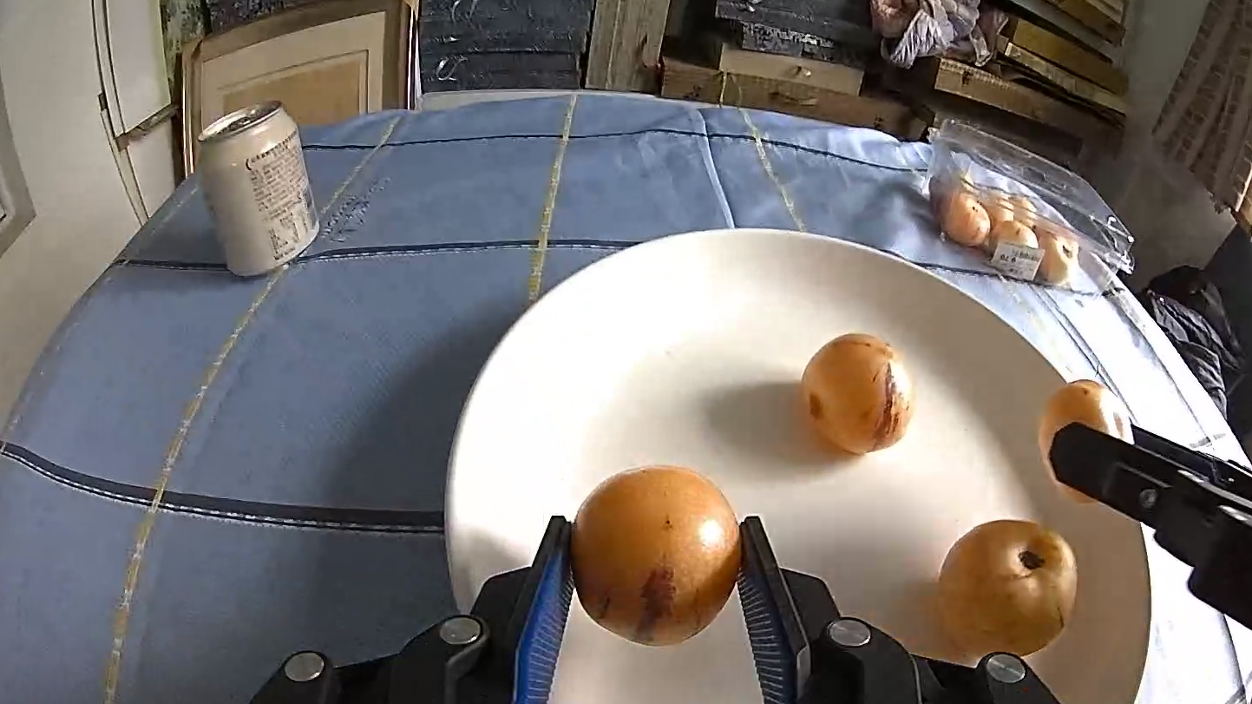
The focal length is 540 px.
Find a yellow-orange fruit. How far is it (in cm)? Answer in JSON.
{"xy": [656, 535], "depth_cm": 10.3}
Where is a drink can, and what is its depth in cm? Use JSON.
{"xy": [256, 187], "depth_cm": 20.2}
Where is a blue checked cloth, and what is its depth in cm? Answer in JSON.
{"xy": [213, 492], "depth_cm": 15.1}
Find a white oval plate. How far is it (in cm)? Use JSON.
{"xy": [671, 351], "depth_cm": 21.1}
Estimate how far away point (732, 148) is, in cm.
38.7
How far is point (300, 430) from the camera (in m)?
0.18
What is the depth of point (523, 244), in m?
0.27
